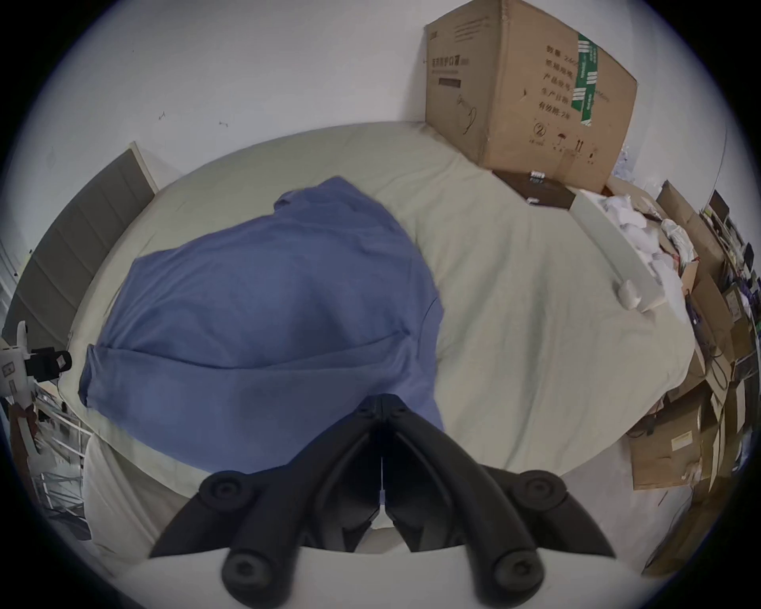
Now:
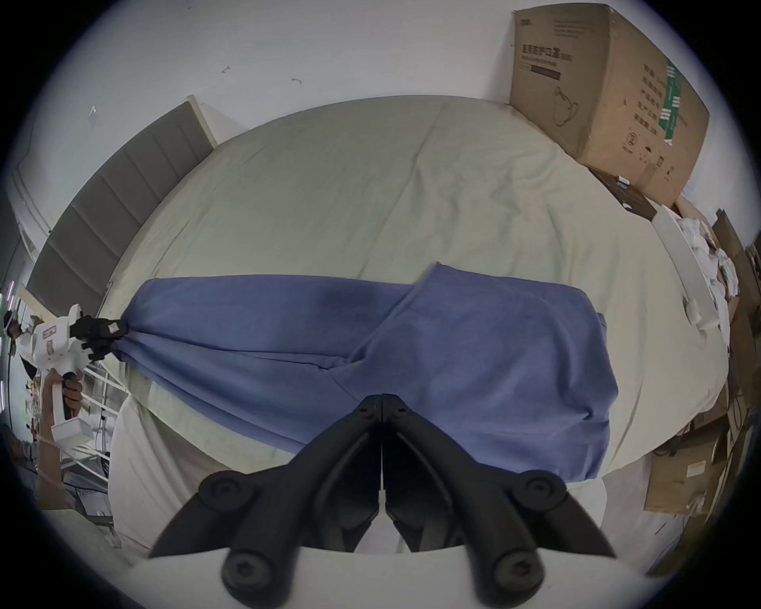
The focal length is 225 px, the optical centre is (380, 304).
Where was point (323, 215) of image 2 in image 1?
[212, 267]
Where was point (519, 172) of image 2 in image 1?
[397, 189]
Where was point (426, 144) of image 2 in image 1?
[314, 179]
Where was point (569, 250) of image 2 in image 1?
[431, 262]
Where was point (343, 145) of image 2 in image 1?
[245, 191]
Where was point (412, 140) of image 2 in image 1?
[303, 176]
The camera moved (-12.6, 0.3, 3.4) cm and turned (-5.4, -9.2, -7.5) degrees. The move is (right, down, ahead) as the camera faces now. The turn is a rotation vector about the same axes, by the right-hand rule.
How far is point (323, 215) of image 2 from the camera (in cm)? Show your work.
Same point in image 1: (212, 267)
Lens distortion: too large to triangulate
Depth ≈ 28.2 cm
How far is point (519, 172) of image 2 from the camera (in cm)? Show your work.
Same point in image 1: (397, 189)
Lens distortion: too large to triangulate
Depth ≈ 29.7 cm
